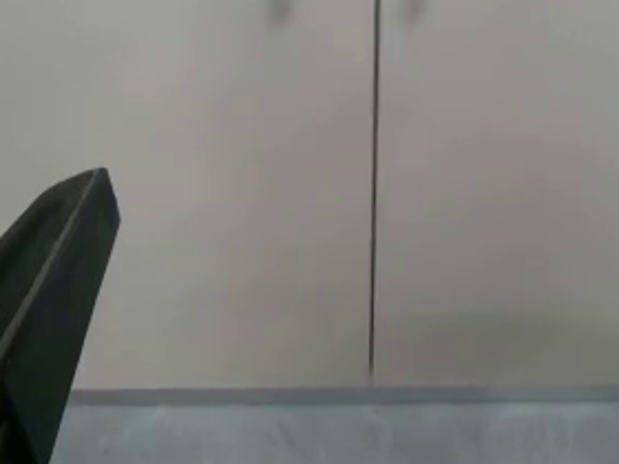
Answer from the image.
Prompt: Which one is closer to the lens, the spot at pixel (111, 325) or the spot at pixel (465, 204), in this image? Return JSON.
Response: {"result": "spot at pixel (465, 204)"}

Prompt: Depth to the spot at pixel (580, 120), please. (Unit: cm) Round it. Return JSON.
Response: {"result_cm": 49}

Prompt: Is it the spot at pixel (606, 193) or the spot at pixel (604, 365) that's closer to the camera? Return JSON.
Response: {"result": "spot at pixel (606, 193)"}

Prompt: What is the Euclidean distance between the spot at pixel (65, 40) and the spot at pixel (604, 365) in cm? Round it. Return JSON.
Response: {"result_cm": 57}

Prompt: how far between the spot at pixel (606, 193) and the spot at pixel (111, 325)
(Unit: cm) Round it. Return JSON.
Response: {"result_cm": 44}

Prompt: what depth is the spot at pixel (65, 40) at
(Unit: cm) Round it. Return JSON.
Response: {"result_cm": 45}

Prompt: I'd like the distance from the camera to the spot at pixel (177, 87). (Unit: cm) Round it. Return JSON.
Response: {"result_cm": 47}

